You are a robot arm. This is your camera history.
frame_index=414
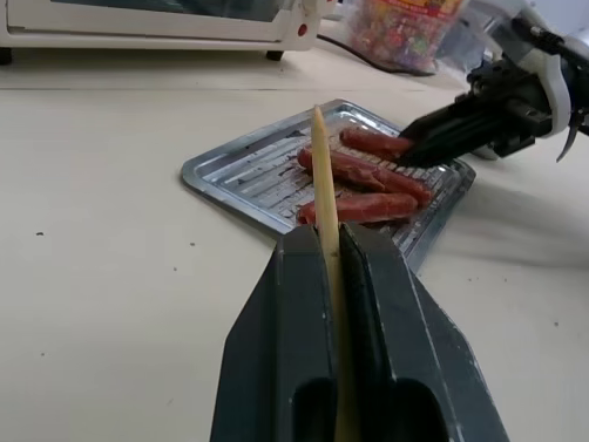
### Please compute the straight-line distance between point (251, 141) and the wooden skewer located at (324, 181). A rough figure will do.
roughly 0.22 m

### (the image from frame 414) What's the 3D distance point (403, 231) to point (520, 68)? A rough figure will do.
roughly 0.14 m

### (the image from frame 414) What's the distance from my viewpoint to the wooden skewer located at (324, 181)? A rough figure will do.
roughly 0.11 m

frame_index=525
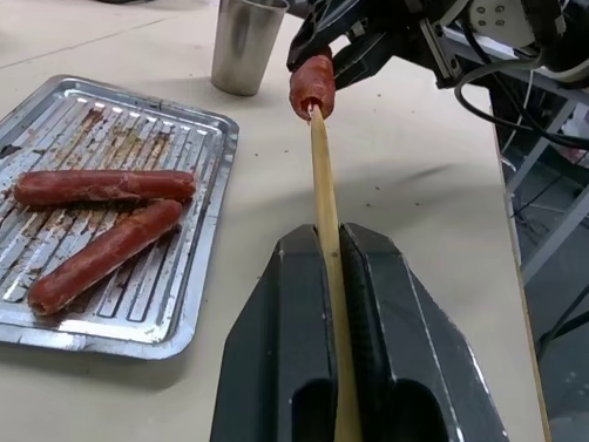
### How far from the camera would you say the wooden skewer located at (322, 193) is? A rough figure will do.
roughly 0.11 m

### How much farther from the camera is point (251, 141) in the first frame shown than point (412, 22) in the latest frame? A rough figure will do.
0.09 m

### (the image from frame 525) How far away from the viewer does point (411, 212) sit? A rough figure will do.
roughly 0.35 m

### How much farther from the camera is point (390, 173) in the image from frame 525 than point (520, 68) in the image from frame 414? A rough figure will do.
0.08 m

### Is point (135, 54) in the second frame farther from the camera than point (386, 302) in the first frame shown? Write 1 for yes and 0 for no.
1

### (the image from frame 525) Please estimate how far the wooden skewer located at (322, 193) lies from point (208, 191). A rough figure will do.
roughly 0.19 m

